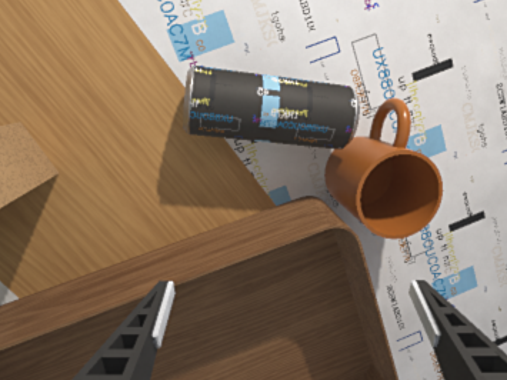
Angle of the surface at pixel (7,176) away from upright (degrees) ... 0
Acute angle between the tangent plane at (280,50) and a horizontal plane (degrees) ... 0
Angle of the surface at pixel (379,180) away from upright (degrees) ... 90
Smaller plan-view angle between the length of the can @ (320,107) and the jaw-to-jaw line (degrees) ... 7
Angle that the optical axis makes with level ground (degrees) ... 73
